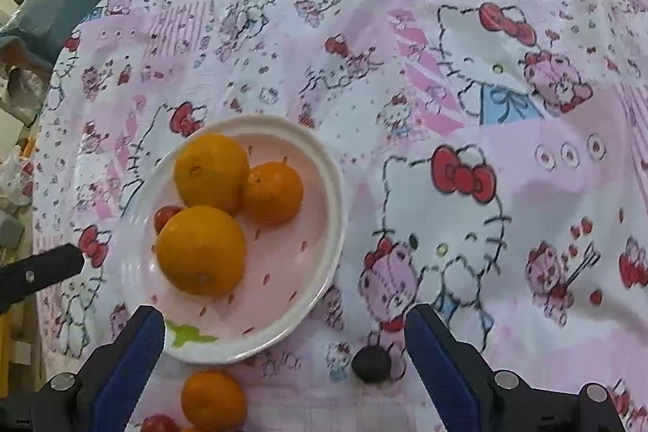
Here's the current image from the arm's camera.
<question>Edge to edge, how wide is the large orange at (201,249)?
1. 6.3 centimeters
2. 3.8 centimeters
3. 2.3 centimeters</question>
<answer>1</answer>
<question>Guess how far the large orange at (201,249) is from the lens.
1. 202.5 centimeters
2. 46.2 centimeters
3. 22.1 centimeters
4. 96.8 centimeters</question>
<answer>3</answer>
<question>Measure the pink plate at (293,259) to the large orange at (201,249), straight line.
1. 11.7 centimeters
2. 6.4 centimeters</question>
<answer>2</answer>
